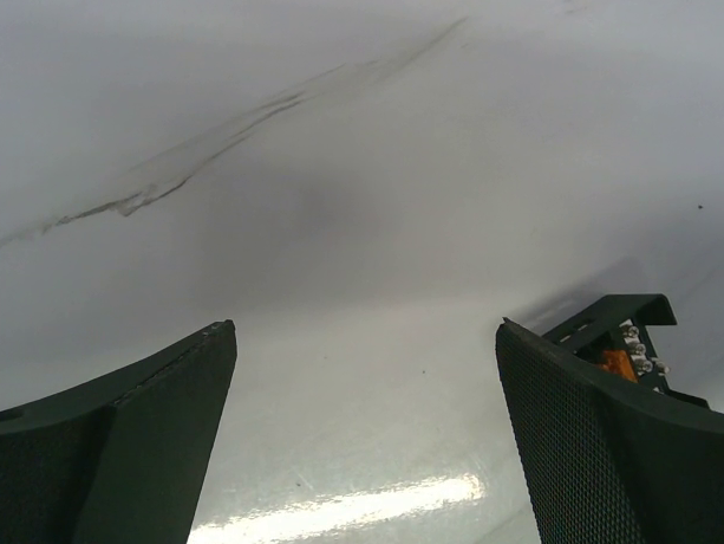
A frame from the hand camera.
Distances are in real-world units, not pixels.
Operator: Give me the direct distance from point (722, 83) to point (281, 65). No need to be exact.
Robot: ~28 centimetres
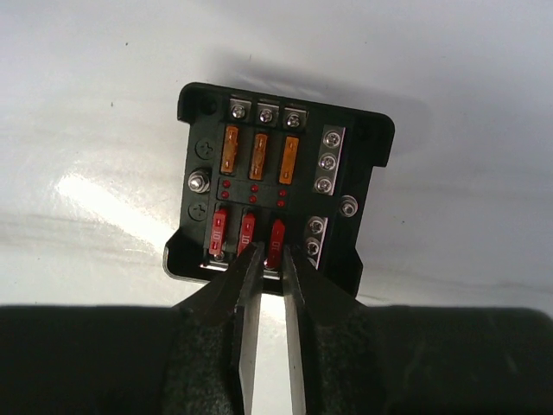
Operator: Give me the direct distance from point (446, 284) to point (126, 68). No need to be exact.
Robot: ~20 centimetres
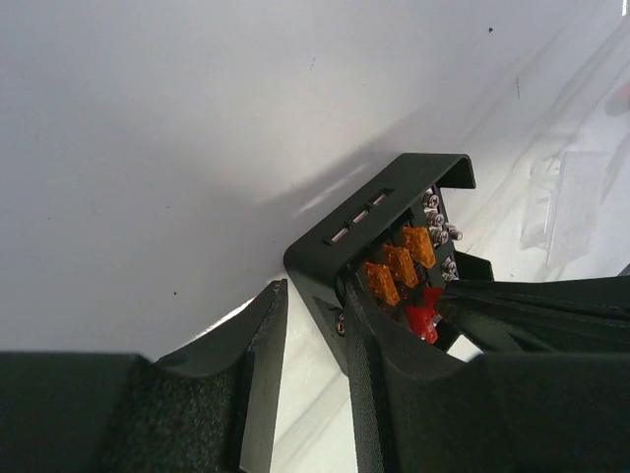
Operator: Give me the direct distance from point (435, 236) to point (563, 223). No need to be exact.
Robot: ~23 centimetres
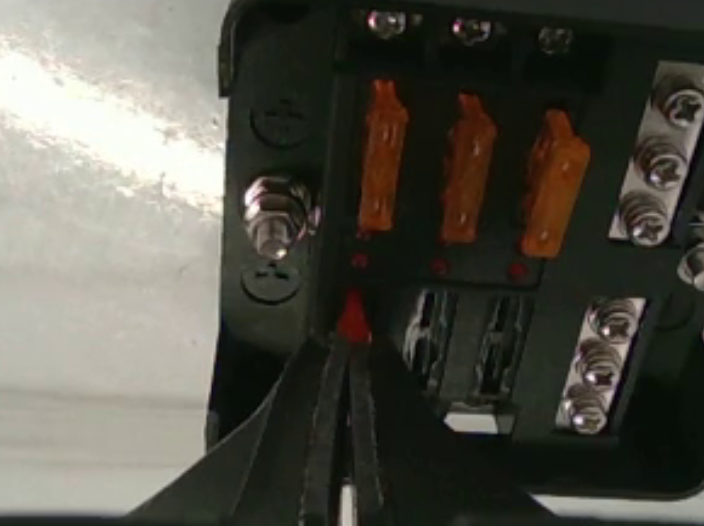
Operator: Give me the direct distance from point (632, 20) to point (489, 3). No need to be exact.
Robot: ~2 centimetres
